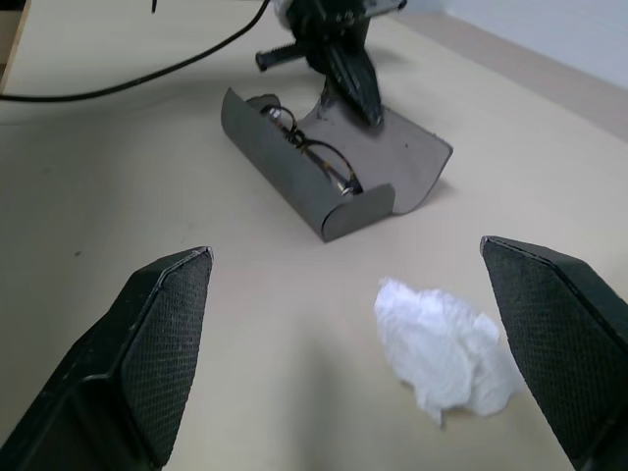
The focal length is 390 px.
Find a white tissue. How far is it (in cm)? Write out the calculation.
Location: (444, 348)
Endpoints: (414, 292), (480, 415)
Apparent span = sqrt((480 - 414)^2 + (415 - 292)^2) = 140 px
Real span ≈ 6.1 cm
Distance from the camera = focal length * real span / apparent span = 390 * 6.1 / 140 = 17.0 cm
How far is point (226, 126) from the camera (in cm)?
30.7
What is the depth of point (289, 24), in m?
0.303
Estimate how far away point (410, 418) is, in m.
0.165
